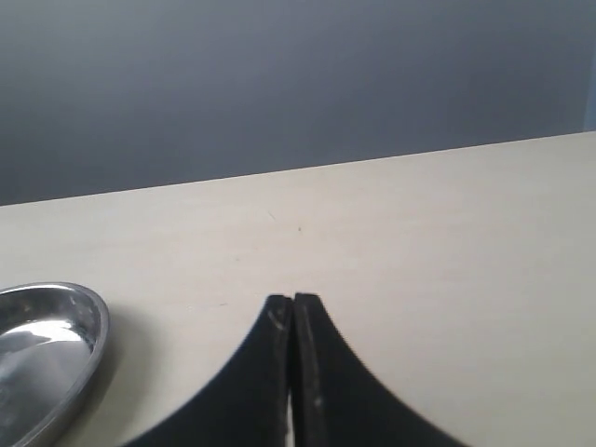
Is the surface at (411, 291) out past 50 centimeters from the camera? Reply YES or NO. NO
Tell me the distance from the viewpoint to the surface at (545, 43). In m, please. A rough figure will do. 0.82 meters
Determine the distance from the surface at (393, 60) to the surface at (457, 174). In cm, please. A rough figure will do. 36 centimeters
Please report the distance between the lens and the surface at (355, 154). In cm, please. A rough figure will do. 93 centimeters
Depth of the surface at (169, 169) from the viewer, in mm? 949 millimeters
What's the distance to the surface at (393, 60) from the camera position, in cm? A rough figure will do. 83 centimeters
